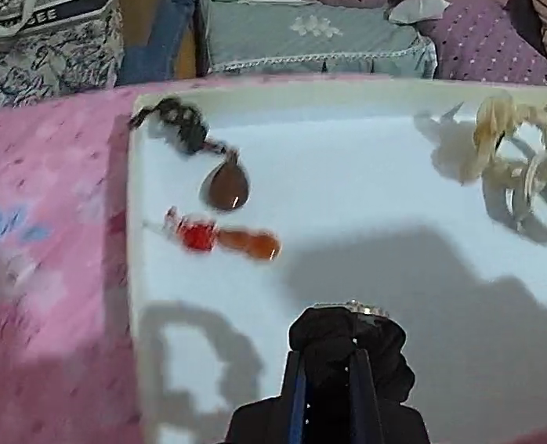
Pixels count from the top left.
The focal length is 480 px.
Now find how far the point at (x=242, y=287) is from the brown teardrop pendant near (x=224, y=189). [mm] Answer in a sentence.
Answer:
The distance from the brown teardrop pendant near (x=224, y=189) to the point at (x=242, y=287) is 62 mm.
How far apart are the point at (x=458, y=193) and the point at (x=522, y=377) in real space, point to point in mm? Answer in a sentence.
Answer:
The distance of the point at (x=458, y=193) from the point at (x=522, y=377) is about 130 mm.
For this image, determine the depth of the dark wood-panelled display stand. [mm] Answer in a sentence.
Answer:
This photo doesn't show any dark wood-panelled display stand.
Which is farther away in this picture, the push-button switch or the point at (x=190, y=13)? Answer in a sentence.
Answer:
I can't see the push-button switch here.
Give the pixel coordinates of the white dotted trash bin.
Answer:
I don't see any white dotted trash bin in this image.
